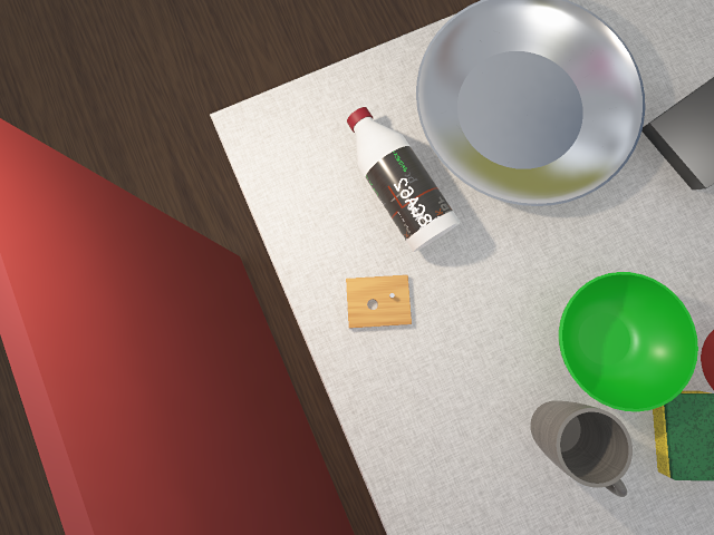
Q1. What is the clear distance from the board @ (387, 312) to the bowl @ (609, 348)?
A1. Approx. 16.1 cm

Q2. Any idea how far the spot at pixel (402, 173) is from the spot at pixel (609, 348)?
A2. Approx. 32.4 cm

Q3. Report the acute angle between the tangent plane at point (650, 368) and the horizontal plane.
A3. Approx. 47 degrees

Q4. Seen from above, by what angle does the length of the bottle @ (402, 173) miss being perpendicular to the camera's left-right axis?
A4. Approx. 32 degrees

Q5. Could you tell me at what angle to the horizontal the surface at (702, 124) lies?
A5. Approx. 26 degrees

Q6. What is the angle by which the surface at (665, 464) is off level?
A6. Approx. 89 degrees

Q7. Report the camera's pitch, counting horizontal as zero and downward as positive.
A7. Approx. 82 degrees

